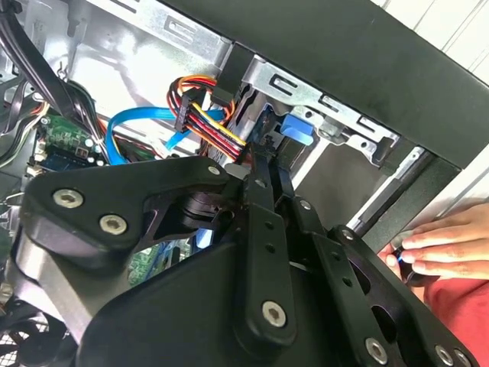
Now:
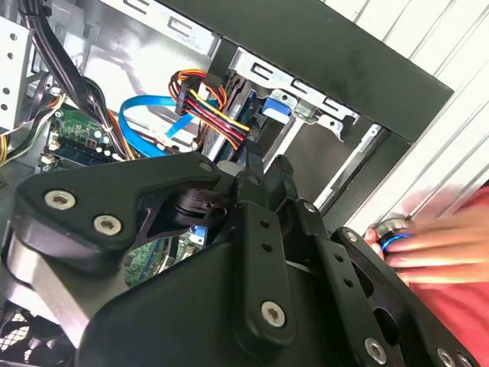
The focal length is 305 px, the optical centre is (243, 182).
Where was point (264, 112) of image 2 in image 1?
[283, 132]
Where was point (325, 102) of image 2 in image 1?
[360, 121]
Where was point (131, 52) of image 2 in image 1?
[125, 51]
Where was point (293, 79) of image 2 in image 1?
[321, 94]
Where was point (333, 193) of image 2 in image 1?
[361, 225]
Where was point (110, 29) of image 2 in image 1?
[100, 24]
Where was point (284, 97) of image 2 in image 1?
[308, 114]
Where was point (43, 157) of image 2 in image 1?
[29, 168]
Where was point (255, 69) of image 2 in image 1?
[275, 82]
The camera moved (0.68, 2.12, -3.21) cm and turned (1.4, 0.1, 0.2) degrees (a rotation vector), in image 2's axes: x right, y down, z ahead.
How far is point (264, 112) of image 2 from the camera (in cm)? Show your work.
In image 1: (283, 132)
Lens distortion: small
Corrected for the turn = (283, 132) rotated by (-1.4, -0.1, -0.2) degrees = (282, 139)
Shift in y = 139 − 112 = 27 px
Pixels from centre = 139 − 182 = -43 px
Depth = (focal length × move down − pixels from centre × move ahead) / shift = (305 × 2.12 − (-43) × (-3.21)) / 27 = (646.6 − 138.03) / 27 = 508.57 / 27 = 18.8 cm
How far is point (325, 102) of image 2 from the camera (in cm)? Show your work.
In image 1: (360, 121)
Lens distortion: small
Corrected for the turn = (360, 121) rotated by (-1.4, -0.1, -0.2) degrees = (359, 128)
Shift in x = 359 − 325 = 34 px
Pixels from centre = 359 − 243 = 116 px
Depth = (focal length × move right − pixels from centre × move ahead) / shift = (305 × 0.68 − 116 × (-3.21)) / 34 = (207.4 − (-372.36)) / 34 = 579.76 / 34 = 17.1 cm
